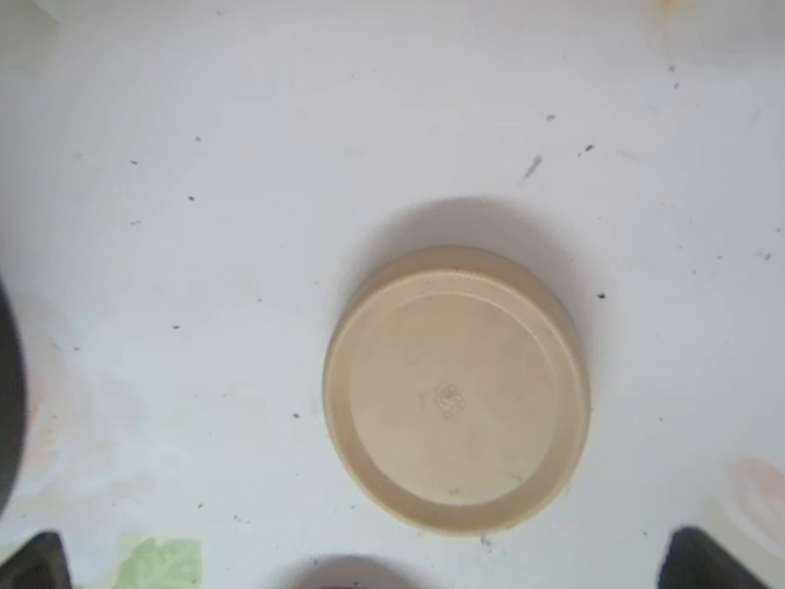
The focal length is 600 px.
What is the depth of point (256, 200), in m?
0.21
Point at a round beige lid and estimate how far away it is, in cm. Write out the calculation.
Pixel: (455, 391)
Opposite edges: (328, 424), (579, 359)
Apparent size = √((579 − 328)² + (424 − 359)²) = 259 px
Real size ≈ 8.1 cm
Depth = focal length × real size ÷ apparent size = 600 × 8.1 ÷ 259 = 18.8 cm
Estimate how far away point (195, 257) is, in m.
0.22
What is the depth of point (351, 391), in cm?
19.4
